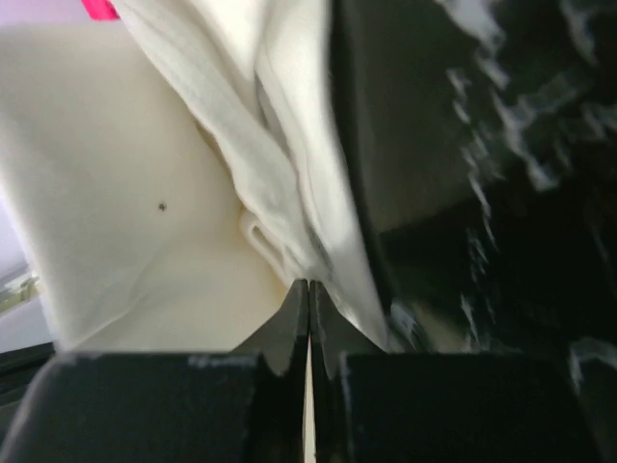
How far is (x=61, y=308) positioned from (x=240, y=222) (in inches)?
2.51

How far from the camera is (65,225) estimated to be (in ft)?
0.322

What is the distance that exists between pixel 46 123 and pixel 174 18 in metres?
0.041

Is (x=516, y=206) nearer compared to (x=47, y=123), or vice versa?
(x=516, y=206)

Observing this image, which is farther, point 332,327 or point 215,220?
point 215,220

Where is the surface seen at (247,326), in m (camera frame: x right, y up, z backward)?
(-0.026, -0.036, -0.151)

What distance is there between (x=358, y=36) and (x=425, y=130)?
0.059 feet

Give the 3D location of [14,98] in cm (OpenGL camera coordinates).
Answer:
(-6.9, 3.2, -8.7)

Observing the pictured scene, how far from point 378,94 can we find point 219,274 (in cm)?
10.0

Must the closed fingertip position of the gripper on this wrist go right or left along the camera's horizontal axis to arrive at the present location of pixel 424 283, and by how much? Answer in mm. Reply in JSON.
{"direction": "right", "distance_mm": 26}

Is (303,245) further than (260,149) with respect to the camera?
Yes

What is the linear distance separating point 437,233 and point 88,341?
0.107 m

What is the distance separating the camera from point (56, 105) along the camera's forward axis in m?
0.092

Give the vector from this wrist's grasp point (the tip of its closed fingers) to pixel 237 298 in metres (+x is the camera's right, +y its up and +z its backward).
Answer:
(-0.028, -0.006, 0.000)

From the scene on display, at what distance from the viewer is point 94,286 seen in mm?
109

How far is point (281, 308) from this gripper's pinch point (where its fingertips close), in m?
0.041

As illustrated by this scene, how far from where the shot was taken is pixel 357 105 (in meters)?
0.069

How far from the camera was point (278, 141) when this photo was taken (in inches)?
4.09

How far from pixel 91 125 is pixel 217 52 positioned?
40 millimetres

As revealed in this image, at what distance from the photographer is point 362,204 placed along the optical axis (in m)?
0.089

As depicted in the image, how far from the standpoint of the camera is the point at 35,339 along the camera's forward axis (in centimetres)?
35.6

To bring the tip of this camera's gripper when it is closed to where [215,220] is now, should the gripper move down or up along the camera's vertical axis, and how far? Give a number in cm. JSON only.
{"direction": "up", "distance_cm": 2.5}

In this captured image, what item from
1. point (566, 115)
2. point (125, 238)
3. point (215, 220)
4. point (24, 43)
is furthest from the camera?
point (215, 220)

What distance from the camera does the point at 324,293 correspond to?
0.120 m

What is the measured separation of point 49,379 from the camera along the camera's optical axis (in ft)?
0.107

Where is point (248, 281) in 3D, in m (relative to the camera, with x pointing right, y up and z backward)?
(-0.026, -0.018, -0.152)

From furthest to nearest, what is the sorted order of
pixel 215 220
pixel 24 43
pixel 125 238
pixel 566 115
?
pixel 215 220 > pixel 125 238 > pixel 24 43 > pixel 566 115
